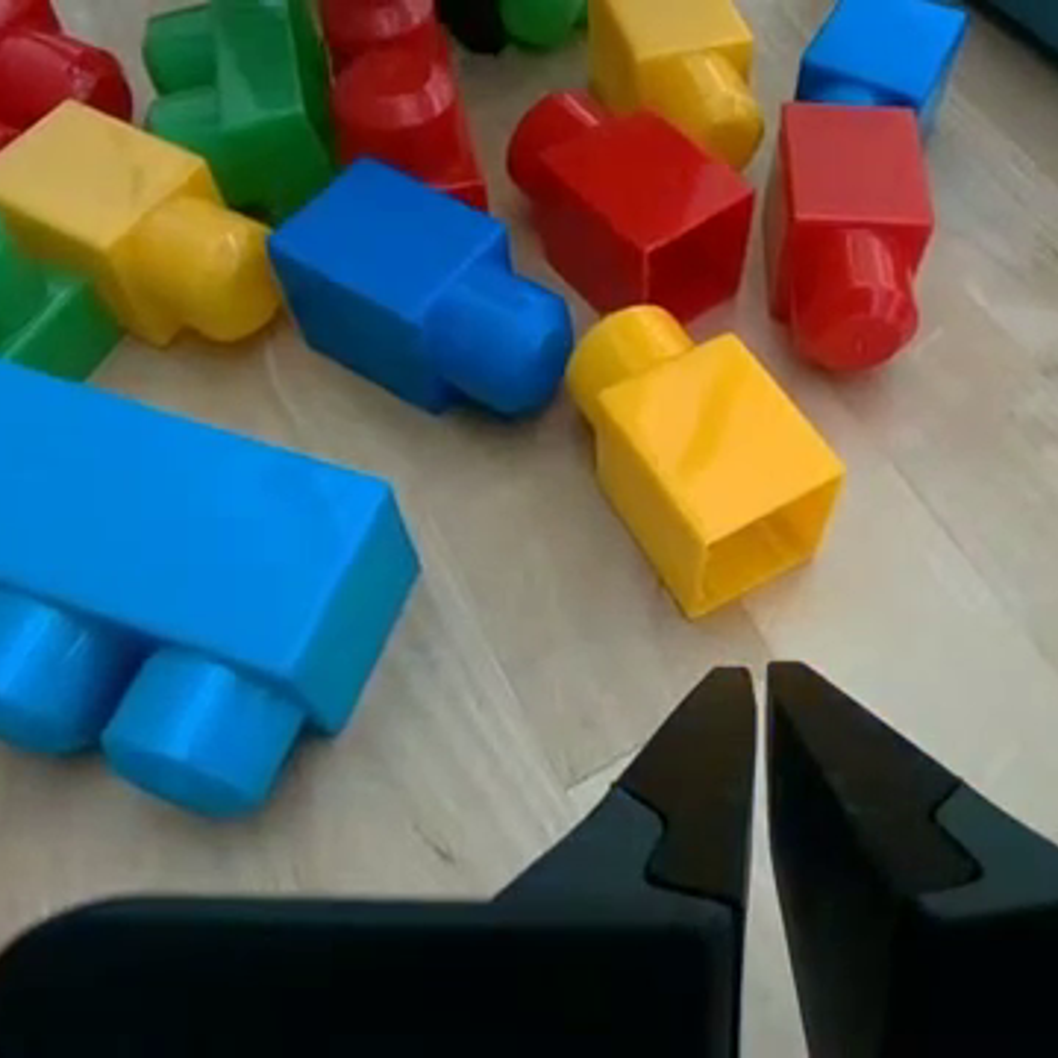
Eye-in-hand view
Which of the long blue block located at column 16, row 545 and the yellow block located at column 107, row 195 is at the greater distance from the camera? yellow block
Can you estimate how wide the yellow block located at column 107, row 195 actually is, in cm? Number only. 3.3
I'd like the distance from the camera to the red block located at column 850, row 201. [cm] Number only. 20.3
I need the length of the yellow block located at column 107, row 195. [cm] Number only. 6.2
how far is the yellow block located at column 107, row 195 from the long blue block located at column 16, row 545 in real life
[cm] Number only. 8.2
